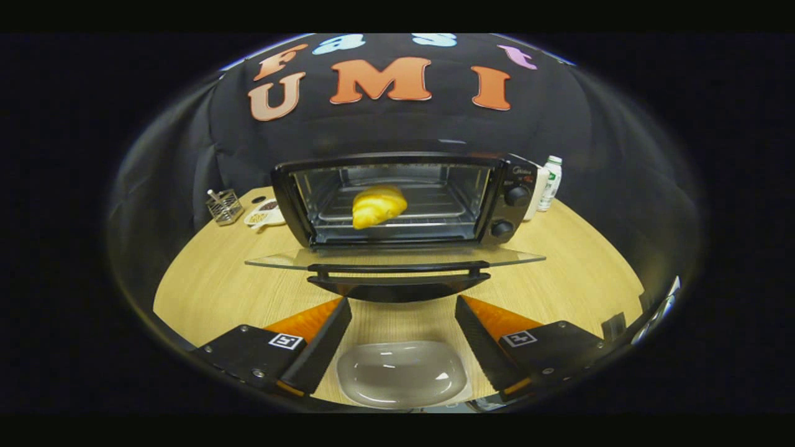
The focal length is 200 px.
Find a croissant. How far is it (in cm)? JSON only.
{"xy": [379, 206], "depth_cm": 27.8}
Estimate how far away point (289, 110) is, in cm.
71.2
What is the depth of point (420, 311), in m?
0.24
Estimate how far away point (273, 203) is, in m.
0.57
